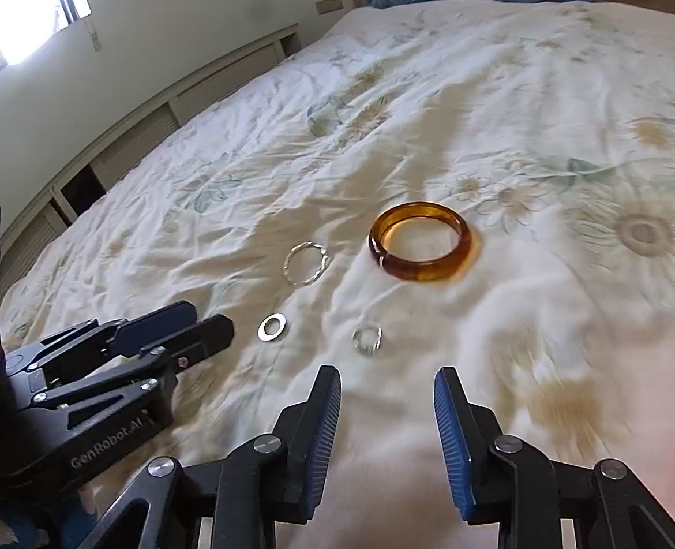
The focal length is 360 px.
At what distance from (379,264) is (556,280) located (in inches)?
4.86

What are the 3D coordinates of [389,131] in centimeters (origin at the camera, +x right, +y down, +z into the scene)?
(5.1, -15.0, 35.1)

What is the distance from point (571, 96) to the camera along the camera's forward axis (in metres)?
0.361

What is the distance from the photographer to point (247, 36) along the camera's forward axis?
154.1 cm

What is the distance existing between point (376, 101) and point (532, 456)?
519 millimetres

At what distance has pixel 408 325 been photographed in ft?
0.724

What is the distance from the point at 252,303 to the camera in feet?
0.900

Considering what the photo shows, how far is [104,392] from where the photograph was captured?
0.376 ft

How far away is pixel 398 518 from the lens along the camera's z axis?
140mm

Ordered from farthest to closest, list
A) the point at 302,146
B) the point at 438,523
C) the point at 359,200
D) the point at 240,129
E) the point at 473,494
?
the point at 240,129 → the point at 302,146 → the point at 359,200 → the point at 438,523 → the point at 473,494

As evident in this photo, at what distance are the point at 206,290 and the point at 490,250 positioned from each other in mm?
227

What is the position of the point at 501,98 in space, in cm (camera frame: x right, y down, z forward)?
(20.6, -23.5, 39.0)

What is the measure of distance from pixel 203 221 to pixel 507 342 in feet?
1.065

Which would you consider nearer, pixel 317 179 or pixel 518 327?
pixel 518 327

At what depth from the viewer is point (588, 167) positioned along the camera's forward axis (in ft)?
0.839

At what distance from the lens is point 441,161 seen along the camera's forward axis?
1.077ft

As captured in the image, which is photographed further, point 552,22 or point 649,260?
point 552,22

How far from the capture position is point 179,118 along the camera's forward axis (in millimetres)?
1418

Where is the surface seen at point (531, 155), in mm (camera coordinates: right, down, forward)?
(180, -116, 287)

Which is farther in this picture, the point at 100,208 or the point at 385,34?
the point at 385,34

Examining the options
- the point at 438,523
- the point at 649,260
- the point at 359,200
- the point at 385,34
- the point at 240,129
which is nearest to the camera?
the point at 438,523

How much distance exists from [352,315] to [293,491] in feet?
0.574

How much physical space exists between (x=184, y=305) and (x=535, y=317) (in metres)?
0.210
